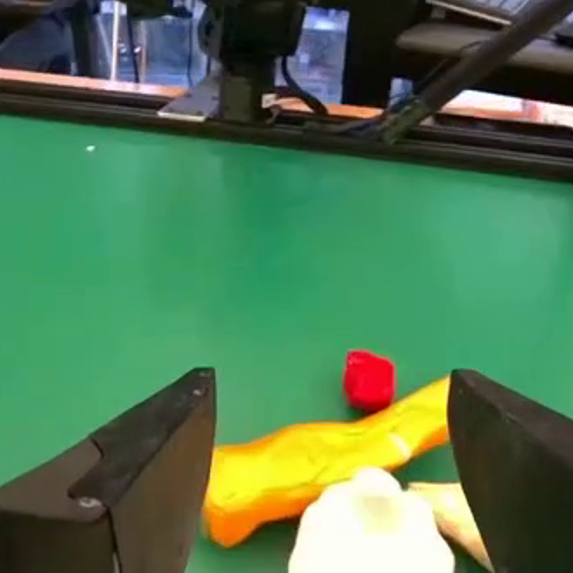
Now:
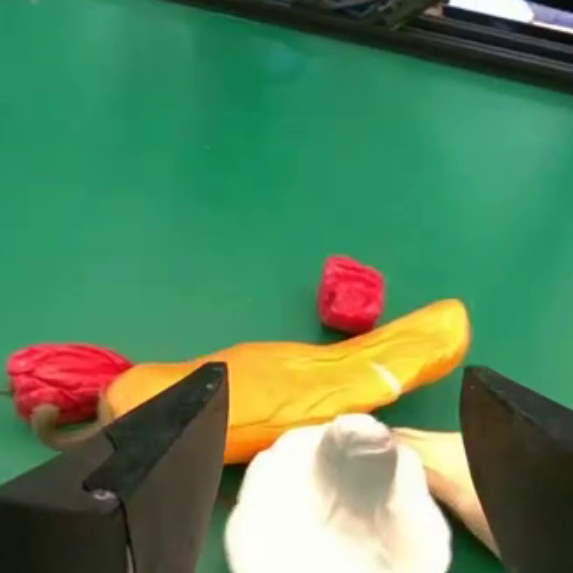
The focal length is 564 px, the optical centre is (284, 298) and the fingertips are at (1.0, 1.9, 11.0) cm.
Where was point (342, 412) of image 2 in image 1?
[364, 468]
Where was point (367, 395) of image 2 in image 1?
[385, 458]
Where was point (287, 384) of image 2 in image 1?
[322, 453]
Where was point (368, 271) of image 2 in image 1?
[382, 360]
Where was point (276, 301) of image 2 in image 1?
[307, 389]
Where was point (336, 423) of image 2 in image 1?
[357, 475]
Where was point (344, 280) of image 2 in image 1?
[362, 368]
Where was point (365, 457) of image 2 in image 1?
[379, 497]
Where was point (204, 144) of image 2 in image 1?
[239, 262]
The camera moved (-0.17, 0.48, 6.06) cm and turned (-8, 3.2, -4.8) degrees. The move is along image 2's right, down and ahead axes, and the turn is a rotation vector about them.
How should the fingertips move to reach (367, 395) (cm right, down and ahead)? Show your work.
In image 1: (385, 458)
Lens distortion: small
Corrected for the turn = (385, 458) rotated by (8, -3.2, 4.8) degrees = (340, 381)
Disparity in x = 340 - 367 = -27 px
Pixels from centre = 340 - 284 = 56 px
Depth = (focal length * move right - pixels from centre * move ahead) / disparity = (564 * (-0.17) - 56 * 6.06) / (-27) = (-95.88 - 339.36) / (-27) = -435.24 / (-27) = 16.1 cm
Right of the camera = (x - centre x) * depth / focal length = (367 - 284) * 16.1 / 564 = 2.4 cm
Down from the camera = (y - centre y) * depth / focal length = (395 - 298) * 16.1 / 564 = 2.8 cm
Offset = (right, down, depth) - fingertips = (2.4, 2.8, 16.1) - (1.0, 1.9, 11.0) = (1.4, 0.9, 5.1) cm
Between the fingers? no
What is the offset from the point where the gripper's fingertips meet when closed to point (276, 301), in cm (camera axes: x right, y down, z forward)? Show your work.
In image 1: (307, 389)
Lens distortion: small
Corrected for the turn = (307, 389) rotated by (8, -3.2, 4.8) degrees = (271, 310)
Disparity in y = 310 - 301 = 9 px, too small to triangulate
Depth ~ 22.8 cm
Right of the camera = (x - centre x) * depth / focal length = (276 - 284) * 22.8 / 564 = -0.3 cm
Down from the camera = (y - centre y) * depth / focal length = (301 - 298) * 22.8 / 564 = 0.1 cm
Offset = (right, down, depth) - fingertips = (-0.3, 0.1, 22.8) - (1.0, 1.9, 11.0) = (-1.3, -1.8, 11.8) cm
Between the fingers? no
